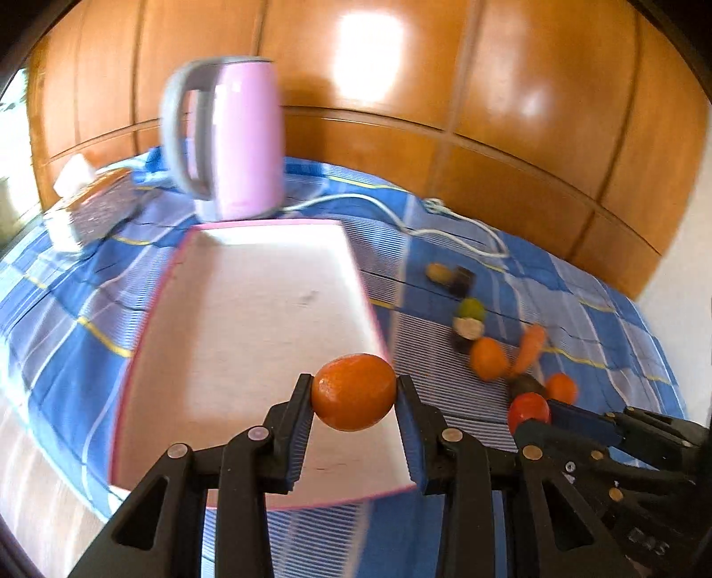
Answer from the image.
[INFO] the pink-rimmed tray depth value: 24.6 centimetres
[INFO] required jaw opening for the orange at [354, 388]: 3.4 centimetres
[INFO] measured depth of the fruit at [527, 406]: 11.9 centimetres
